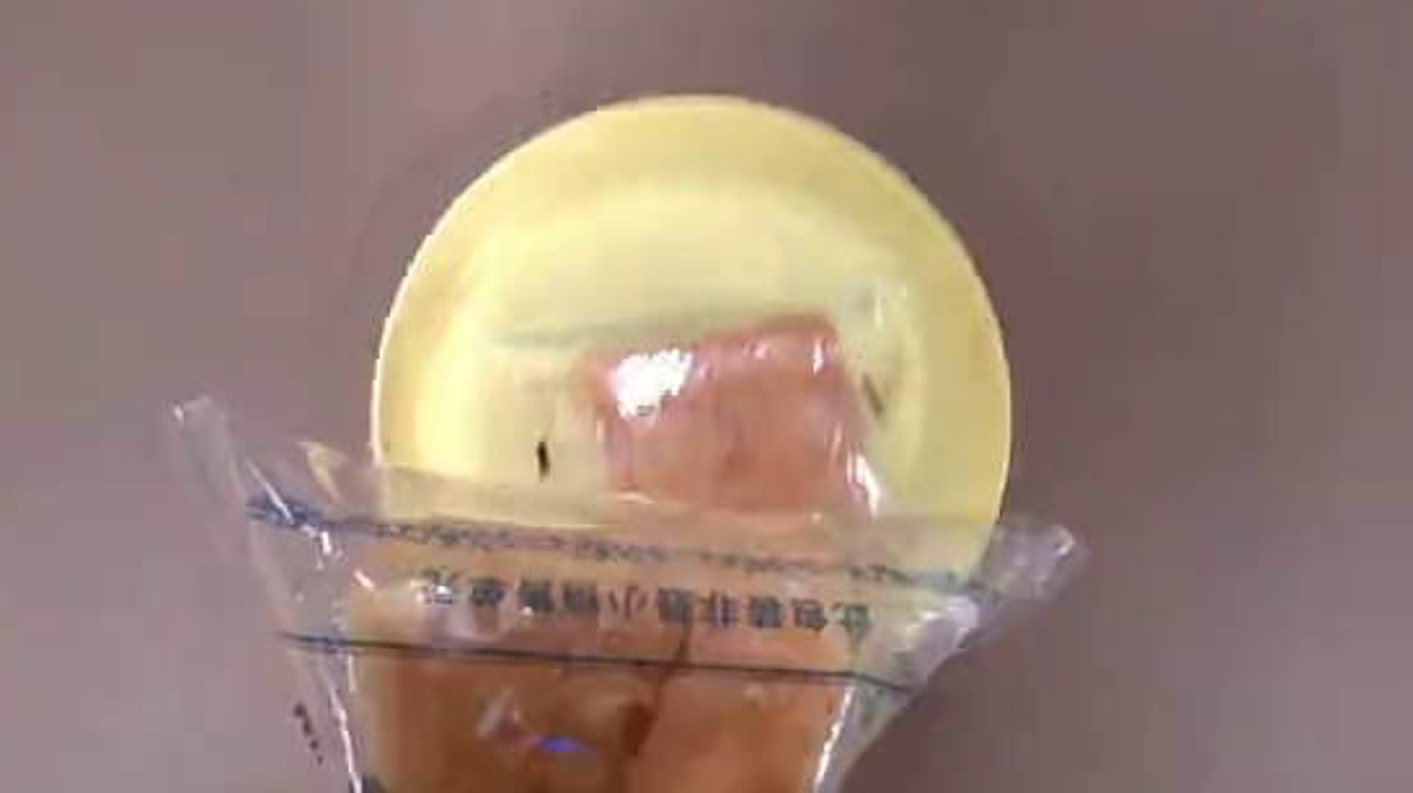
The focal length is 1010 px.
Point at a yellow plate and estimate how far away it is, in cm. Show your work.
Position in the image: (647, 223)
Edge pixels: (407, 275), (995, 318)
Apparent size = √((995 - 407)² + (318 - 275)²) = 590 px
Real size ≈ 17.0 cm
Depth = focal length · real size / apparent size = 1010 · 17.0 / 590 = 29.1 cm
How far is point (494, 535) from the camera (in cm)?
14.2
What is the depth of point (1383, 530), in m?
0.32
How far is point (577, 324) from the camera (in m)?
0.30
